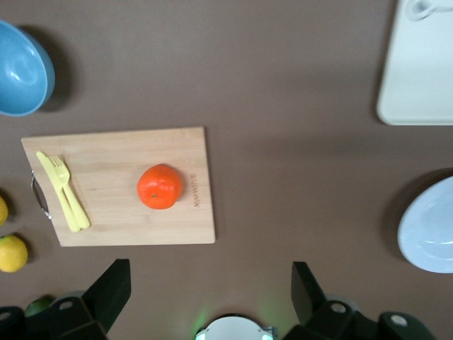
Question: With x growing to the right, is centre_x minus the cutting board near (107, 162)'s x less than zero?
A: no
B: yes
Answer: A: no

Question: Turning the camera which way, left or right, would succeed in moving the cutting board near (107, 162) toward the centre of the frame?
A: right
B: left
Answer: B: left

